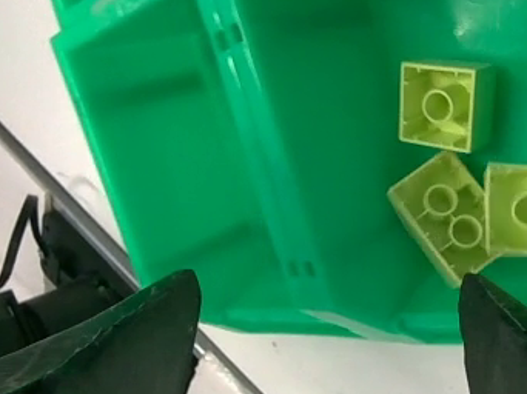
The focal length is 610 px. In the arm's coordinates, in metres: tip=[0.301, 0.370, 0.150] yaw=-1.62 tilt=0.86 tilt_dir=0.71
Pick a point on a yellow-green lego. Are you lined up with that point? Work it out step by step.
Yellow-green lego: pixel (439, 202)
Where the gripper would land, going straight down: (513, 196)
Offset right in the image: about -0.031 m
Offset up in the image: about -0.008 m
Image right, in the arm's axes = (cos(yaw), sin(yaw)) = (cos(-1.62), sin(-1.62)) = (-0.049, -0.999)
Image up, in the arm's axes = (-sin(yaw), cos(yaw)) = (0.999, -0.049)
Move = offset right * image right + offset up * image up = -0.031 * (-0.049, -0.999) + (-0.008) * (0.999, -0.049) = (-0.006, 0.031) m
New position = tip + move = (0.301, 0.370) + (-0.006, 0.031) = (0.295, 0.401) m
Length of the move = sqrt((-0.006)^2 + 0.031^2) = 0.032 m
Lined up (within 0.02 m)? 0.032 >= 0.02, so no
